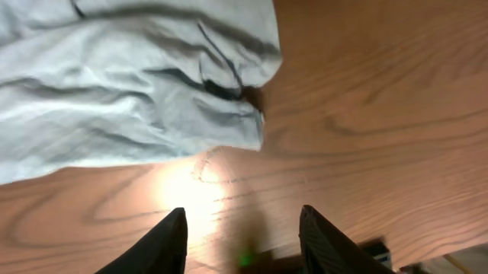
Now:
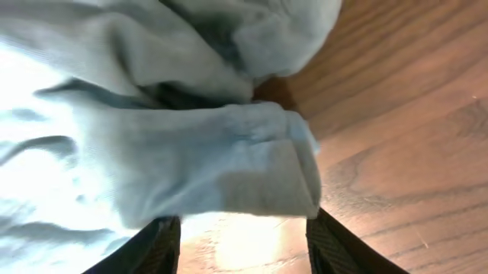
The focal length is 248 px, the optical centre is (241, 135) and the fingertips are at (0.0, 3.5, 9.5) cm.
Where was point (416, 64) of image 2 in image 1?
[308, 94]
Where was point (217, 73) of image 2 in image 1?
[229, 82]
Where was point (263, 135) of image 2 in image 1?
[244, 114]
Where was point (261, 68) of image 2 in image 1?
[246, 82]
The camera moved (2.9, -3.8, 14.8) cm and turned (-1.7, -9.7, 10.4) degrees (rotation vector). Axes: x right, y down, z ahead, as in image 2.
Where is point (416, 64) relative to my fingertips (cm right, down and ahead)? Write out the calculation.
Same point in image 1: (308, 94)
Lens distortion: small
Without the rotation = (308, 94) rotated by (1.7, 9.7, -10.4) degrees = (346, 67)
Disparity in x = 346 - 416 = -70 px
Pixels from centre = 346 - 241 = 105 px
Depth = (focal length * move right - pixels from centre * move ahead) / disparity = (248 * 2.9 - 105 * 14.8) / (-70) = (719.2 - 1554) / (-70) = -834.8 / (-70) = 11.9 cm
Right of the camera = (x - centre x) * depth / focal length = (416 - 241) * 11.9 / 248 = 8.4 cm
Down from the camera = (y - centre y) * depth / focal length = (64 - 135) * 11.9 / 248 = -3.4 cm
Offset = (right, down, depth) - fingertips = (8.4, -3.4, 11.9) - (0.0, 3.5, 9.5) = (8.4, -6.9, 2.4) cm
Between the fingers? no
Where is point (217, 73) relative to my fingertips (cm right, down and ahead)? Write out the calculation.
Same point in image 1: (229, 82)
Lens distortion: small
Without the rotation = (229, 82) rotated by (1.7, 9.7, -10.4) degrees = (261, 73)
Disparity in x = 261 - 217 = 44 px
Pixels from centre = 261 - 241 = 20 px
Depth = (focal length * move right - pixels from centre * move ahead) / disparity = (248 * 2.9 - 20 * 14.8) / 44 = (719.2 - 296) / 44 = 423.2 / 44 = 9.6 cm
Right of the camera = (x - centre x) * depth / focal length = (217 - 241) * 9.6 / 248 = -0.9 cm
Down from the camera = (y - centre y) * depth / focal length = (73 - 135) * 9.6 / 248 = -2.4 cm
Offset = (right, down, depth) - fingertips = (-0.9, -2.4, 9.6) - (0.0, 3.5, 9.5) = (-0.9, -5.9, 0.1) cm
Between the fingers? no
